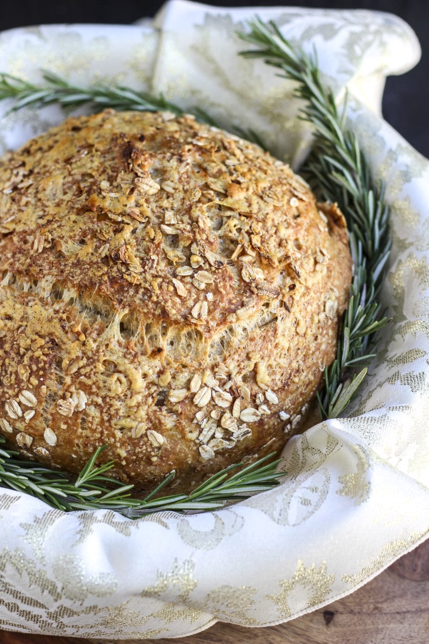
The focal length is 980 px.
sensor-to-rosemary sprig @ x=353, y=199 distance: 20.4 inches.
